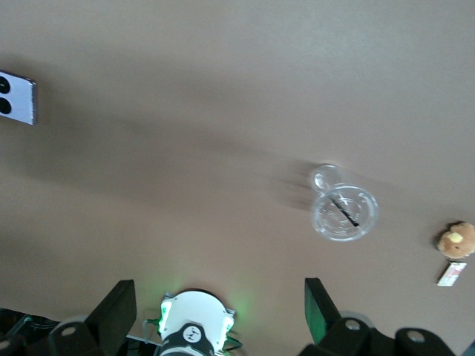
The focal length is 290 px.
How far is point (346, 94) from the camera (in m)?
0.500
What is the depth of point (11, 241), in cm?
70.3
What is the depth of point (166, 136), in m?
0.559
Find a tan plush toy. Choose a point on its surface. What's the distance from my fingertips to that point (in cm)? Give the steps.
Where the fingertips would meet: at (220, 283), depth ≈ 16.4 cm
Tan plush toy: at (456, 245), depth ≈ 56.3 cm
Ahead = object depth - fingertip depth = 56.3 - 16.4 = 39.9 cm
Right of the fingertips ≈ 44.0 cm
Down from the fingertips ≈ 7.1 cm
Total distance = √(ahead² + right² + down²) = √(39.9² + 44.0² + 7.1²) = 59.8 cm
